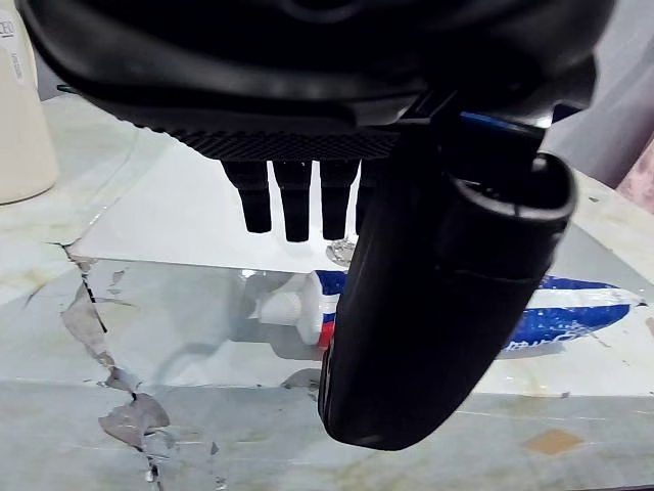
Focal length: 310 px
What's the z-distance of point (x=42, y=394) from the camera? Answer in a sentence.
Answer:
Point (x=42, y=394) appears at a camera distance of 135mm.
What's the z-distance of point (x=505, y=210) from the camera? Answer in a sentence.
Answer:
Point (x=505, y=210) appears at a camera distance of 40mm.
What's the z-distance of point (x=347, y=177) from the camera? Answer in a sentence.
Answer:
Point (x=347, y=177) appears at a camera distance of 119mm.
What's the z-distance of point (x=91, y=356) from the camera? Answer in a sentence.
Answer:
Point (x=91, y=356) appears at a camera distance of 142mm.
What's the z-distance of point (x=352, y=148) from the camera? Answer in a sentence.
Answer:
Point (x=352, y=148) appears at a camera distance of 70mm.
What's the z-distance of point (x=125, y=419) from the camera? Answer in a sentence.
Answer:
Point (x=125, y=419) appears at a camera distance of 147mm.
